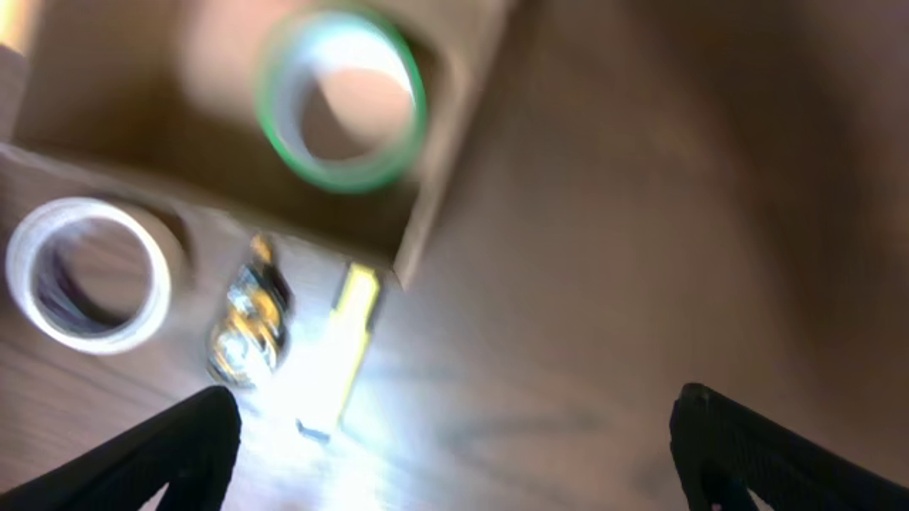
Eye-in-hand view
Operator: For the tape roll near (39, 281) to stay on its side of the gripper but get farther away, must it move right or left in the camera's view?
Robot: left
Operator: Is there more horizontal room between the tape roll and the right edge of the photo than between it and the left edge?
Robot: yes
